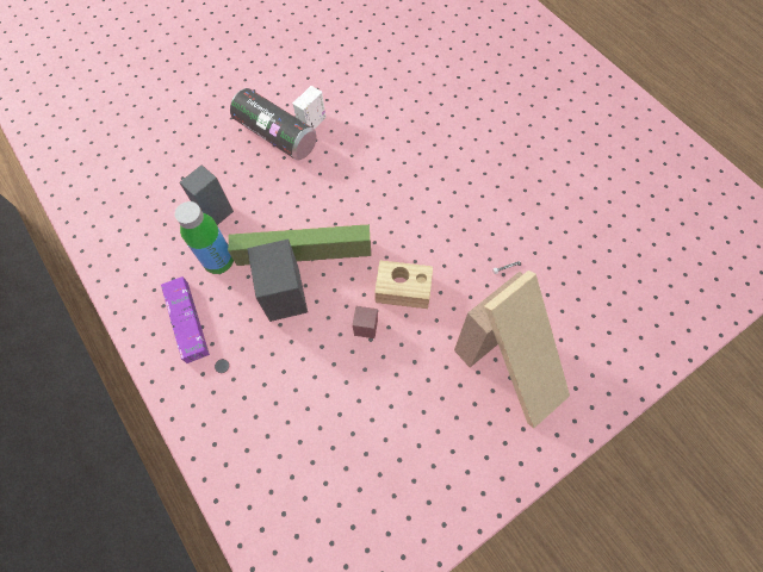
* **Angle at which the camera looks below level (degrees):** 66
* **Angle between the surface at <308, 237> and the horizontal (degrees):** 1
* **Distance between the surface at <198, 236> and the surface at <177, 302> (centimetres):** 10.4
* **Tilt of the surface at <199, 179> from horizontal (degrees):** 0
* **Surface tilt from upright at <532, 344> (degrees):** 35
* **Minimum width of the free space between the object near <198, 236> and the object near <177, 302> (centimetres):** 2.9
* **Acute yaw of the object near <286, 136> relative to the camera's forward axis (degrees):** 51
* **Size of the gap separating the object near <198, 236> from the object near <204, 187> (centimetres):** 2.9
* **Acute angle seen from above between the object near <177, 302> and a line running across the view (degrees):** 67
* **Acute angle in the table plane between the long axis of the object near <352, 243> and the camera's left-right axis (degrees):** 4
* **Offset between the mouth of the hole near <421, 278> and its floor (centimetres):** 1.1
